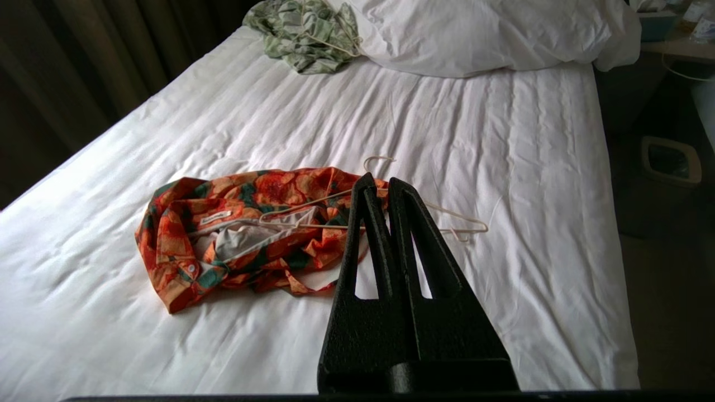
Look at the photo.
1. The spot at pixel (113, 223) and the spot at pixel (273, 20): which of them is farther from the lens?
The spot at pixel (273, 20)
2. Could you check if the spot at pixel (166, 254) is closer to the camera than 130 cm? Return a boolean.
True
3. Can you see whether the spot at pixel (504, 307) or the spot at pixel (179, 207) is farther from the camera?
The spot at pixel (179, 207)
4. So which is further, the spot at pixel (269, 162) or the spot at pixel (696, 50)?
The spot at pixel (696, 50)
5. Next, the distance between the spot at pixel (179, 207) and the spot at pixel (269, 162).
21.9 cm
